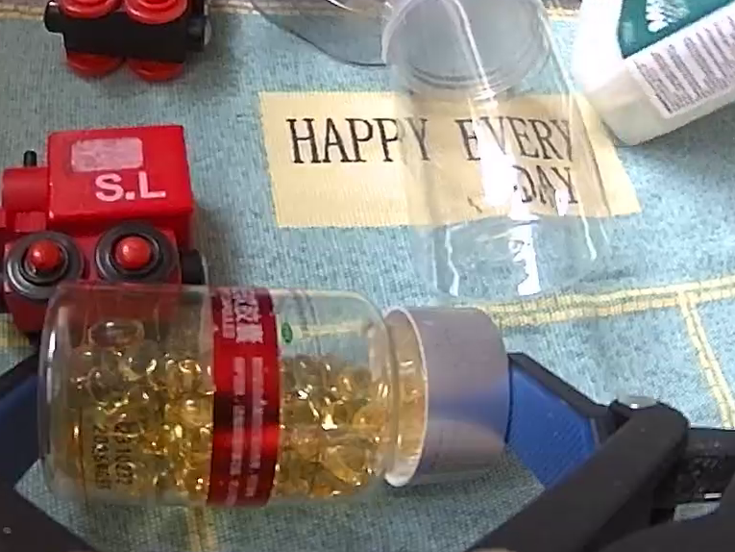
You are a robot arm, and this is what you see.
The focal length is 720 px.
more remote of the container @ (240, 397) and the white bottle ... The white bottle
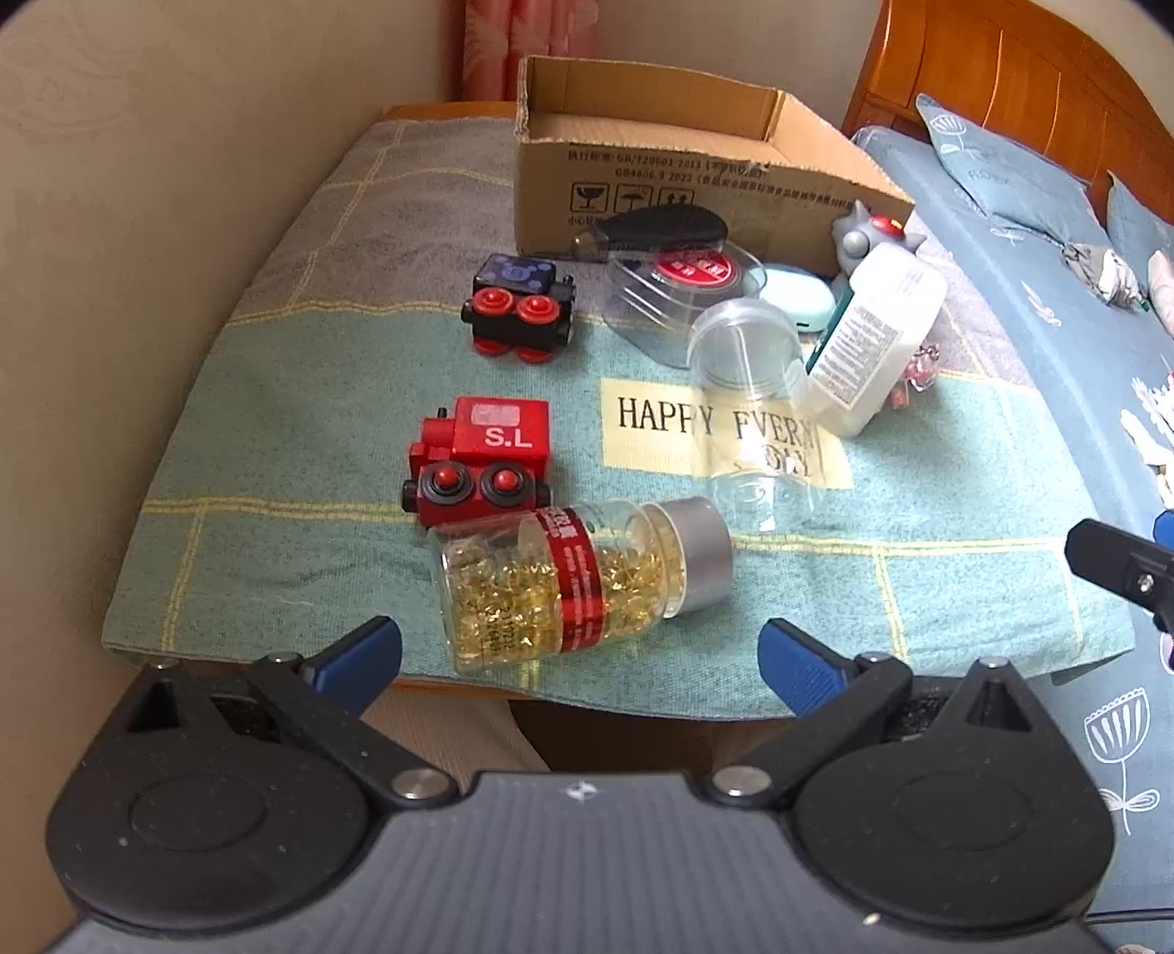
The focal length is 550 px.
more remote of the red toy train @ (478, 461) and the container @ (548, 581) ... The red toy train
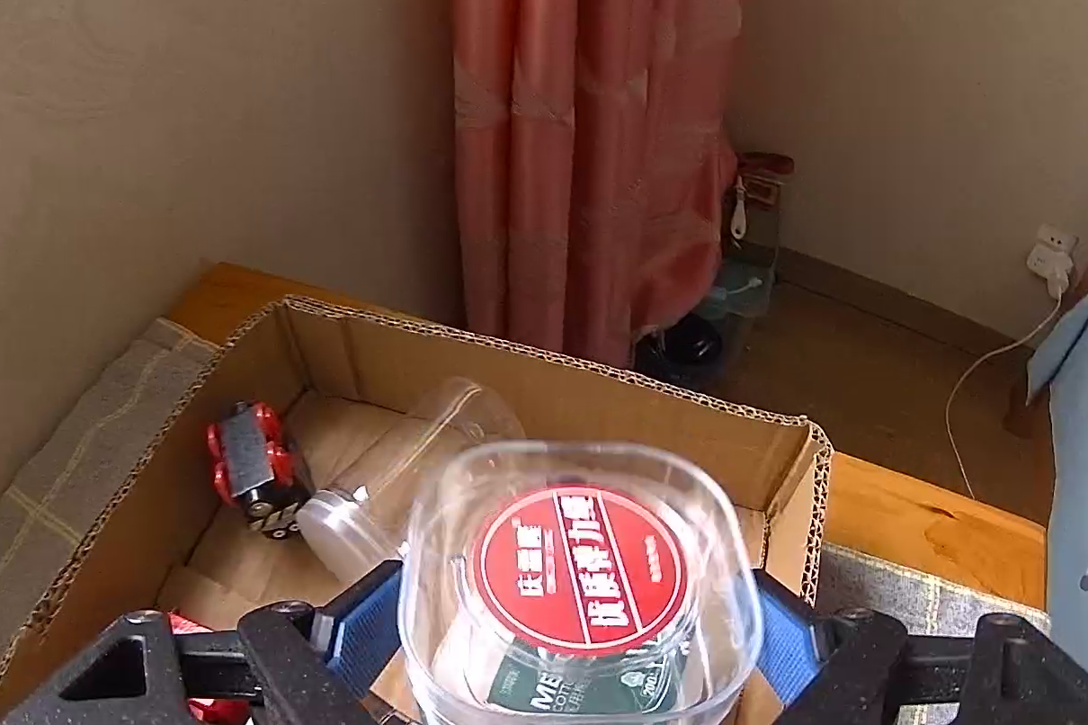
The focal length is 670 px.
more remote of the red round label and the cardboard box ... The cardboard box
